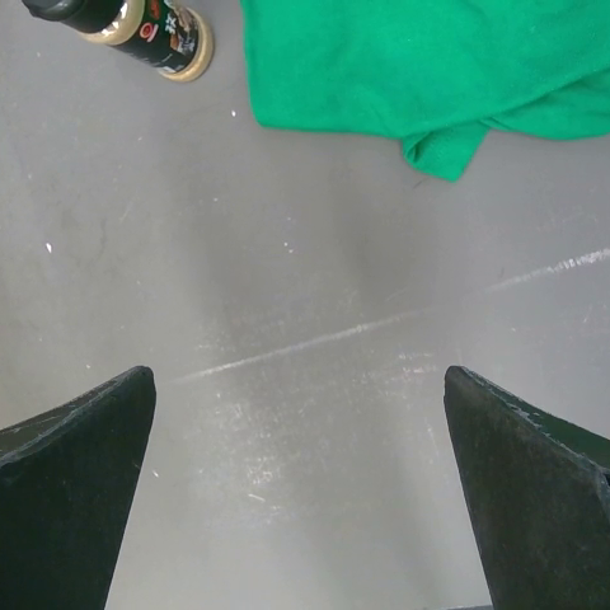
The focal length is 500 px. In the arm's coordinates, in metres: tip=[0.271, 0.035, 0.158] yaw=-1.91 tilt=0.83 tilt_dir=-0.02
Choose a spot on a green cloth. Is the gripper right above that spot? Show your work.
Green cloth: at (431, 75)
Going straight down, the gripper lands at: (385, 321)
Offset right in the picture ≈ 0.025 m
Offset up in the picture ≈ 0.125 m
Picture right, in the arm's axes = (cos(yaw), sin(yaw)) = (cos(-1.91), sin(-1.91)) = (-0.333, -0.943)
Picture up, in the arm's axes = (-sin(yaw), cos(yaw)) = (0.943, -0.333)
Move = offset right × picture right + offset up × picture up = 0.025 × (-0.333, -0.943) + 0.125 × (0.943, -0.333) = (0.110, -0.065) m
Target = tip + move = (0.271, 0.035) + (0.110, -0.065) = (0.381, -0.030) m
Length of the move = √(0.110² + (-0.065)²) = 0.128 m
Lined up (within 0.02 m)? 0.128 ≥ 0.02, so no
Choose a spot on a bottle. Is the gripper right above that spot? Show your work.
Bottle: at (165, 34)
Going straight down, the gripper lands at: (385, 321)
Offset right in the picture ≈ -0.107 m
Offset up in the picture ≈ 0.151 m
Picture right, in the arm's axes = (cos(yaw), sin(yaw)) = (cos(-1.91), sin(-1.91)) = (-0.333, -0.943)
Picture up, in the arm's axes = (-sin(yaw), cos(yaw)) = (0.943, -0.333)
Move = offset right × picture right + offset up × picture up = -0.107 × (-0.333, -0.943) + 0.151 × (0.943, -0.333) = (0.178, 0.051) m
Target = tip + move = (0.271, 0.035) + (0.178, 0.051) = (0.449, 0.086) m
Length of the move = √(0.178² + 0.051²) = 0.185 m
Lined up (within 0.02 m)? 0.185 ≥ 0.02, so no
